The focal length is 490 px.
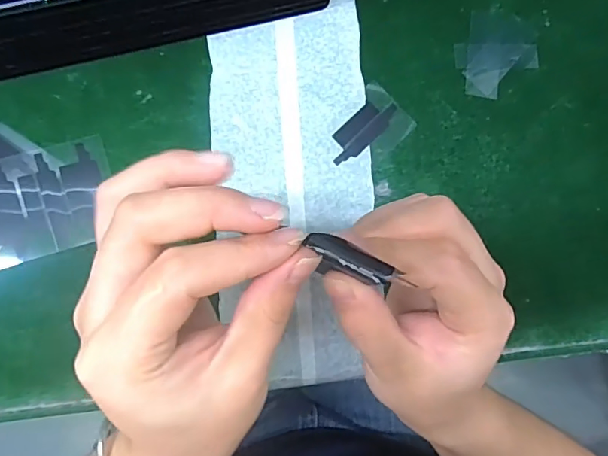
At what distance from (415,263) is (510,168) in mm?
163

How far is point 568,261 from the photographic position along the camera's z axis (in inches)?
11.65

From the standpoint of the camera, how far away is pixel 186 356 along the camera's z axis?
0.521 ft

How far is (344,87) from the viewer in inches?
11.39

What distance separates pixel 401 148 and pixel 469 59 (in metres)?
0.074

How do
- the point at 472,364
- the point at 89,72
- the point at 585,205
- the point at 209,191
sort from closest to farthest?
the point at 209,191 < the point at 472,364 < the point at 89,72 < the point at 585,205

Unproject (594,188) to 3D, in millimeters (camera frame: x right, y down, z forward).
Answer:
(184, -25, 303)

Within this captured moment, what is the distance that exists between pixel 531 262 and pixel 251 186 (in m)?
0.175

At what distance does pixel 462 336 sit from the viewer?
0.604 ft

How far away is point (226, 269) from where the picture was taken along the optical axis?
5.75 inches

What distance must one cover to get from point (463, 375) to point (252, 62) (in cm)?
20.4

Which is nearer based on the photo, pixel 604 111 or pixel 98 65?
pixel 98 65

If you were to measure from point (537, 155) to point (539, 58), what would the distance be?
62mm

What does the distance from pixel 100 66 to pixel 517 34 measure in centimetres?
25.2

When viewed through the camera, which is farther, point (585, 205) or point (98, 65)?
point (585, 205)

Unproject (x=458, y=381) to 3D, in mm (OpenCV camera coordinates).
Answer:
(61, 60, 190)

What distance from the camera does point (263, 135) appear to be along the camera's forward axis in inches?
11.06

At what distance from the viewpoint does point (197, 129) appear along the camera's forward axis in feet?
0.903

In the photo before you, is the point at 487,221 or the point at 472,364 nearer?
the point at 472,364

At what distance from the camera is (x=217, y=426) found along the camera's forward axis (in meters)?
0.166

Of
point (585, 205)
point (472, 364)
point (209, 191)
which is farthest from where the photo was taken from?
point (585, 205)

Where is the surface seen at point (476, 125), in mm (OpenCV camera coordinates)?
(107, -63, 297)

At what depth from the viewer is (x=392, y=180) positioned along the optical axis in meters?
0.288
